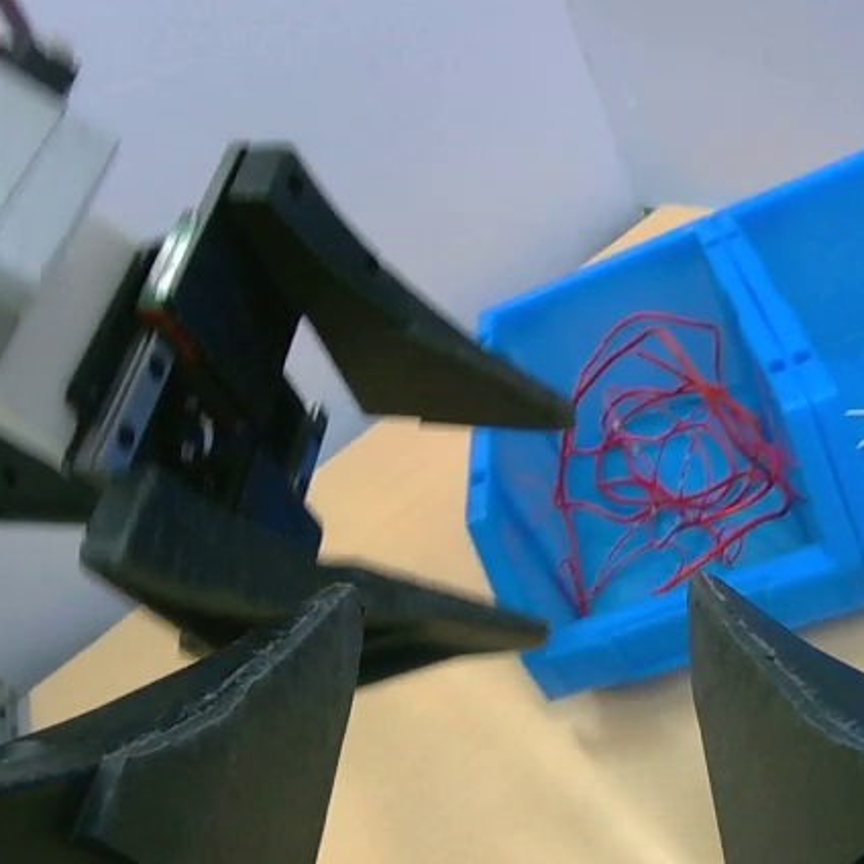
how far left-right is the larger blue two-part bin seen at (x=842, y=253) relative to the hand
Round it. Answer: 7 inches to the right
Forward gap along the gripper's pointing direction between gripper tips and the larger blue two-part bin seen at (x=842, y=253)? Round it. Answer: 13 inches
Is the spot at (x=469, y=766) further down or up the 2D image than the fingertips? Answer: down
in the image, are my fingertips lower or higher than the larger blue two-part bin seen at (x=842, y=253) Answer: lower
